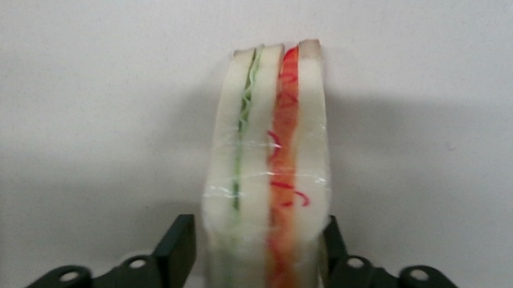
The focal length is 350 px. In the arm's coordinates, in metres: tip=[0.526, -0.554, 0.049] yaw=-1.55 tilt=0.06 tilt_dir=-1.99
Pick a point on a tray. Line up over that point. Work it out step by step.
Tray: at (128, 0)
Going straight down, the gripper lands at: (258, 229)
Offset right in the picture ≈ -0.067 m
Offset up in the picture ≈ 0.109 m
Picture right, in the arm's axes = (cos(yaw), sin(yaw)) = (cos(-1.55), sin(-1.55)) = (0.021, -1.000)
Picture up, in the arm's axes = (-sin(yaw), cos(yaw)) = (1.000, 0.021)
Move = offset right · picture right + offset up · picture up = -0.067 · (0.021, -1.000) + 0.109 · (1.000, 0.021) = (0.108, 0.069) m
Target = tip + move = (0.526, -0.554) + (0.108, 0.069) = (0.634, -0.485) m
Distance to move = √(0.108² + 0.069²) = 0.128 m
Lined up already (within 0.02 m)? 0.128 ≥ 0.02, so no
